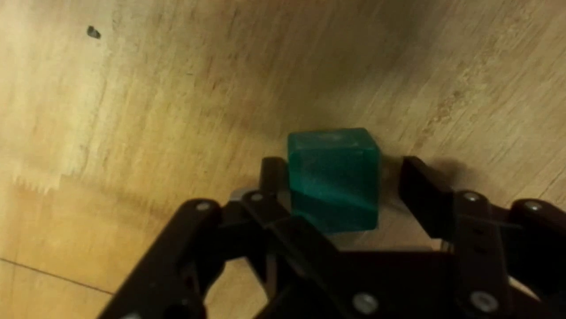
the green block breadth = 4.0 centimeters
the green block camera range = 14.2 centimeters
